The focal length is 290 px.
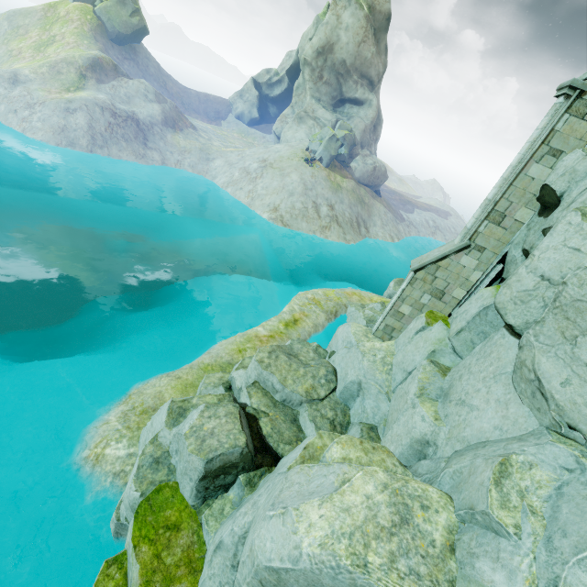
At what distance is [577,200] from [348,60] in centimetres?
4859

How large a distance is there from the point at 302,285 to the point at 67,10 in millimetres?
56229

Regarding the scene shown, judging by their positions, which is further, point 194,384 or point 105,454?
point 194,384

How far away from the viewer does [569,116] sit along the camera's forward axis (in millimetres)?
8227

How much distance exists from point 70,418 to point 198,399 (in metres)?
6.74

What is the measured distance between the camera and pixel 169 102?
4234 cm

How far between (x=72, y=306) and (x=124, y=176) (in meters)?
16.5

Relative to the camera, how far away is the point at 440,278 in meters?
11.3

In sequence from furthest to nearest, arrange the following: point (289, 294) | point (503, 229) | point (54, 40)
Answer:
point (54, 40), point (289, 294), point (503, 229)

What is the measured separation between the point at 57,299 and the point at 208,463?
24.6 metres

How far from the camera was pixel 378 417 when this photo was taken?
10.2 meters

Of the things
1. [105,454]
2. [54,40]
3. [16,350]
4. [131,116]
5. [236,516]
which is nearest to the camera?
[236,516]

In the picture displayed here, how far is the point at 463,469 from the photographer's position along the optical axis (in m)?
5.25

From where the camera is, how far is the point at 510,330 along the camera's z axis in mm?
6625

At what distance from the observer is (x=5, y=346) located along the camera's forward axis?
1617cm

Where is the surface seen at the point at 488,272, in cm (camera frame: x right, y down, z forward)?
(700, -74, 1055)

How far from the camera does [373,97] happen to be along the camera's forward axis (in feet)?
150

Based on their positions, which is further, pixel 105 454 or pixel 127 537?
pixel 105 454

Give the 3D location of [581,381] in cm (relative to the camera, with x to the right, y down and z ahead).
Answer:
(443, 135, 451)

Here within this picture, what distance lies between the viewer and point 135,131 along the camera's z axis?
3591 centimetres

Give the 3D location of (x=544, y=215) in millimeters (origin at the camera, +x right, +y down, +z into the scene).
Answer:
(7345, -2269, 8594)

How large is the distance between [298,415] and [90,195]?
31779 millimetres

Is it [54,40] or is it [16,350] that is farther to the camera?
[54,40]
